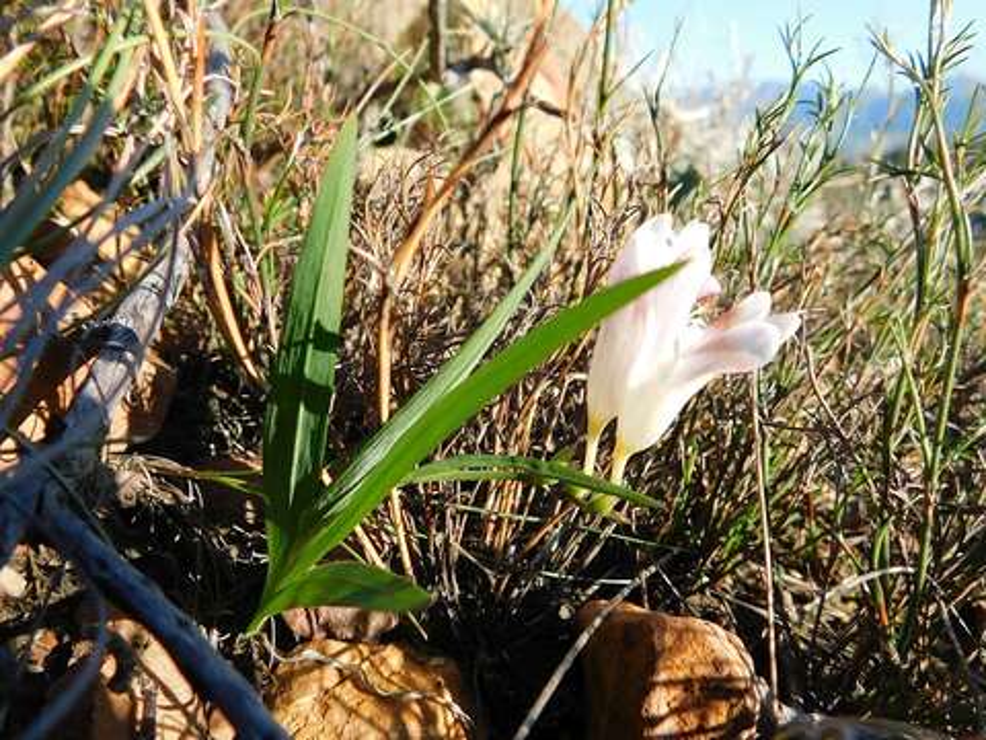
larger physical object the flower petal @ (730,350) or the white flower @ (670,342): white flower
the green leaf @ (309,354) measured length (cm): 6.6
width across the white flower @ (670,342) (cm): 2.5
camera range to the white flower @ (670,342) (cm): 25.4
